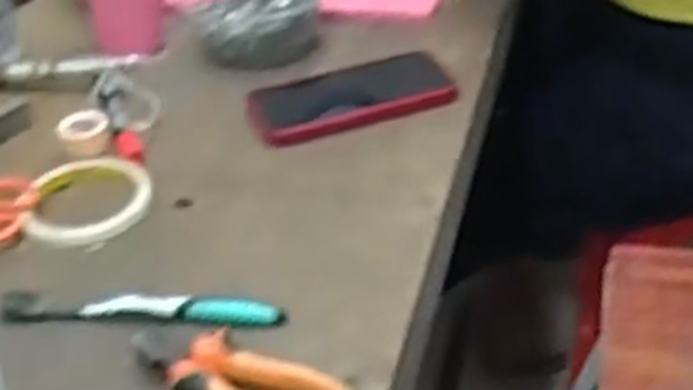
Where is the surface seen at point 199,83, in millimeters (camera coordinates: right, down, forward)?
(-127, -96, 910)

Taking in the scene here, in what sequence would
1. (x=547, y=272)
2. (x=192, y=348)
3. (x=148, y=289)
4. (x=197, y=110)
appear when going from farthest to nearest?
(x=547, y=272), (x=197, y=110), (x=148, y=289), (x=192, y=348)

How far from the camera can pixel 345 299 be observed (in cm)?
68.0

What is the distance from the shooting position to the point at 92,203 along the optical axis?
77.0cm

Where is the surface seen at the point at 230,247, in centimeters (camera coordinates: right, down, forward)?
(-8.1, 3.6, 73.4)

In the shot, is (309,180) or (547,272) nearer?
(309,180)

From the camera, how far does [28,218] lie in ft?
2.485

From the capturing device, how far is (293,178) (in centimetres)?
80.3

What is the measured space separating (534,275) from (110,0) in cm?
79.1

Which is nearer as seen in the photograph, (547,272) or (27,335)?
(27,335)

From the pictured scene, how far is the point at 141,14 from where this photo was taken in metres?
0.952

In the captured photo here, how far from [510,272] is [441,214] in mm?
783

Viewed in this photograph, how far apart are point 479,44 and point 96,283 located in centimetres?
41.2

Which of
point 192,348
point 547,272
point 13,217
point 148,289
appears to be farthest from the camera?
point 547,272

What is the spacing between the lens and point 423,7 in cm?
98.8

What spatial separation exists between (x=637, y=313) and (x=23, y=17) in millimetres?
674

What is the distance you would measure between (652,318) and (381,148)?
9.71 inches

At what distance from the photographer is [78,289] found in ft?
2.274

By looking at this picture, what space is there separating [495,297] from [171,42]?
2.330 ft

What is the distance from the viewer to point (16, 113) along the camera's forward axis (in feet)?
2.823

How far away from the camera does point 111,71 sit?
2.954ft

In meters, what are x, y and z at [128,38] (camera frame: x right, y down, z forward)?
(-0.195, -0.140, 0.951)
